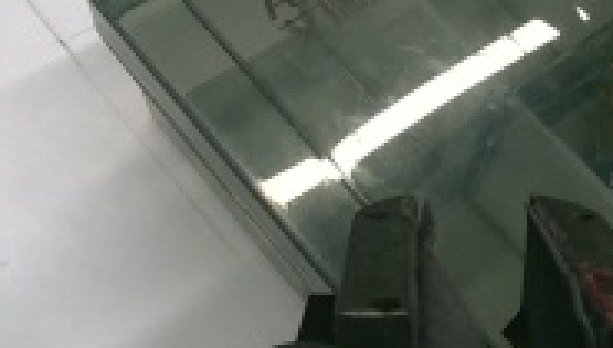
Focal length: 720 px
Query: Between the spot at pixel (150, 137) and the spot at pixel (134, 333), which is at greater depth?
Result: That's the spot at pixel (150, 137).
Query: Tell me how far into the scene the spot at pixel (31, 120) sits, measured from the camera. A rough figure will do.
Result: About 21 cm.
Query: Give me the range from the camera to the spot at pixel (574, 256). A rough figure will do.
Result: It's 9 cm away.
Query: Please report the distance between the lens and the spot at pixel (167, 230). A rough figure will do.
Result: Looks like 20 cm.
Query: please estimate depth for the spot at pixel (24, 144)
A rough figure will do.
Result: Estimated at 21 cm.
